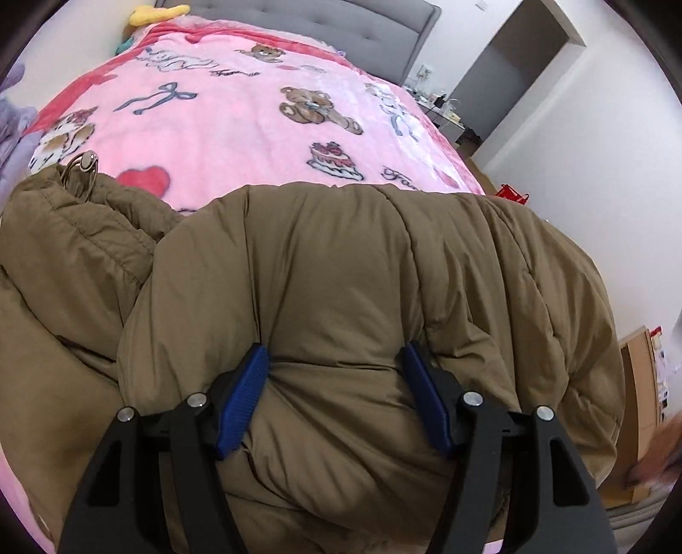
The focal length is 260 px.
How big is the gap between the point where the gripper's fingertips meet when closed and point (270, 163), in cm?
30.3

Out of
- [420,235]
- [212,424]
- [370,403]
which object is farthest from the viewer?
[420,235]

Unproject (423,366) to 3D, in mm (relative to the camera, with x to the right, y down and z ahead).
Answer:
(32, 30, 90)

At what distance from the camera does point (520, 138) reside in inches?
70.67

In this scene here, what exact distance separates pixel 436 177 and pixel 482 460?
60.2cm

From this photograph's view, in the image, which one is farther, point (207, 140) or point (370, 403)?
point (207, 140)

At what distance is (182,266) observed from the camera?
0.324 feet

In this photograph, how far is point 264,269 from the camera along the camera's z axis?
0.363ft

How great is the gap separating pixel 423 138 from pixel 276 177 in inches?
22.09

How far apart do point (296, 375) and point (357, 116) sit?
0.634m

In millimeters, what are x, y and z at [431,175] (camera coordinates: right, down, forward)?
(213, -247, 522)

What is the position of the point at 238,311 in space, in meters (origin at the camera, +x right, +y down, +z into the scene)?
(-0.041, 0.011, 0.105)

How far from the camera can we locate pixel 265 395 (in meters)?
0.099

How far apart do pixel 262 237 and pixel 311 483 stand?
4.14 inches

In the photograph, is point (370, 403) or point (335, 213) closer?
point (370, 403)

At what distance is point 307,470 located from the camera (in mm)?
80

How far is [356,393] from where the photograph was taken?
0.306 feet

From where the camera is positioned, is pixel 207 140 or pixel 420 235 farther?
pixel 207 140

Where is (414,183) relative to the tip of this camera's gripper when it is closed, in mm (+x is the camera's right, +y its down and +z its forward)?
(153, -233, 332)

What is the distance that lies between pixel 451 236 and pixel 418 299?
4.0cm

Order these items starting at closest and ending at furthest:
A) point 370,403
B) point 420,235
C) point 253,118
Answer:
1. point 370,403
2. point 420,235
3. point 253,118

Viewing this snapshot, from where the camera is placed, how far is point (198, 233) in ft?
0.354

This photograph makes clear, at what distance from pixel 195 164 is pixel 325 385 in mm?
321

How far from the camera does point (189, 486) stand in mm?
37

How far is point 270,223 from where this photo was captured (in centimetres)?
11.5

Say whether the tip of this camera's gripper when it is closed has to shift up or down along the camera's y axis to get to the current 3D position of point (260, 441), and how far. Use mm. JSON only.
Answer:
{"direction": "down", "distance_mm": 24}

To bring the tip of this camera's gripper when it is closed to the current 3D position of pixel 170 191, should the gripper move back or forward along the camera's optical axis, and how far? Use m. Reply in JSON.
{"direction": "forward", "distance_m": 0.112}
